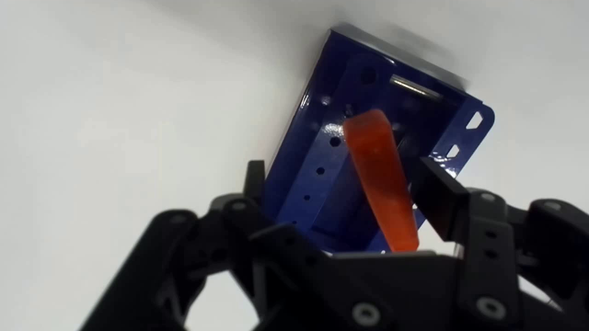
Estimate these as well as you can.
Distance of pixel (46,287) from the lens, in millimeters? 409 millimeters
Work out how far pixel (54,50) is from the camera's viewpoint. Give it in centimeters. 30.7 centimeters
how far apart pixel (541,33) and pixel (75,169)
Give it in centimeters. 44.3 centimeters
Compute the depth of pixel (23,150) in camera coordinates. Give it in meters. 0.345 meters
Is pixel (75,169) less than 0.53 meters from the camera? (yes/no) yes
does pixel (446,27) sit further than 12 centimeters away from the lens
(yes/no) yes
